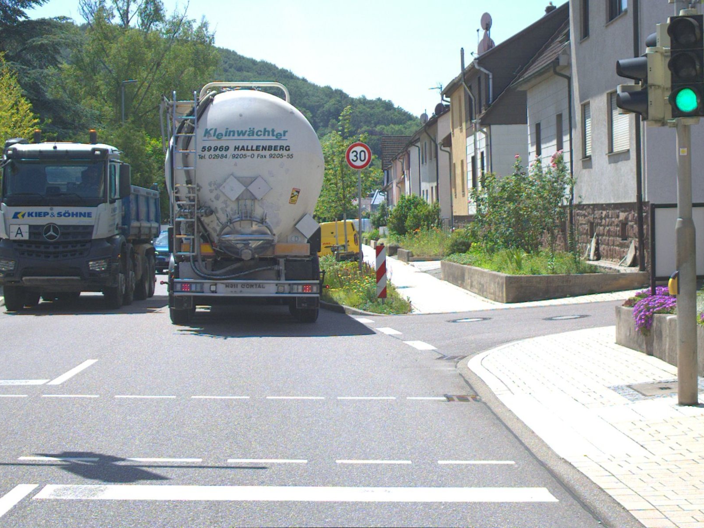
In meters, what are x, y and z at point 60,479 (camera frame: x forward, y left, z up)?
(9.38, 1.82, -1.34)

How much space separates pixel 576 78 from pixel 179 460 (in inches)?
1154

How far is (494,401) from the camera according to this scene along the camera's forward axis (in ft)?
46.2

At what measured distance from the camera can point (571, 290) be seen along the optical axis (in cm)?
2835

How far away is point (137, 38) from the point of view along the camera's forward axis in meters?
79.4

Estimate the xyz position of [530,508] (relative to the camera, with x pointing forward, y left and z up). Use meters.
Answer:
(8.55, -1.01, -1.37)

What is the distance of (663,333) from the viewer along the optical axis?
16.2 metres

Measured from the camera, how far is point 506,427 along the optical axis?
12.2m

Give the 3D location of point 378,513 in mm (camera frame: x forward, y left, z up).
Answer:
(8376, -145, -1374)

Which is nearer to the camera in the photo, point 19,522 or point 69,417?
point 19,522

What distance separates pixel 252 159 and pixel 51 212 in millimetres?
8787

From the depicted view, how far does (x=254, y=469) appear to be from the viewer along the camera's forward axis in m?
9.91

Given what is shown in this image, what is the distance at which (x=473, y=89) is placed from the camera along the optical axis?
2559 inches

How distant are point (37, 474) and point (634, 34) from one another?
22.8 m

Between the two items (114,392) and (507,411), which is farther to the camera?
(114,392)

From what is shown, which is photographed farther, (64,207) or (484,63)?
(484,63)

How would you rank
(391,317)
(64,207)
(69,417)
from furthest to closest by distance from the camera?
(64,207), (391,317), (69,417)

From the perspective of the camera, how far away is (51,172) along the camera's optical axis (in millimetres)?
30914

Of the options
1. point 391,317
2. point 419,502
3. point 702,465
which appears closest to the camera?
point 419,502

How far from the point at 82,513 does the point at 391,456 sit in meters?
2.95

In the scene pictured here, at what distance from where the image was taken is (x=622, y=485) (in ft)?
29.8

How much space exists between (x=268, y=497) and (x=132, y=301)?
2312 centimetres

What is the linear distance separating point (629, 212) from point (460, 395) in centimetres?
1767
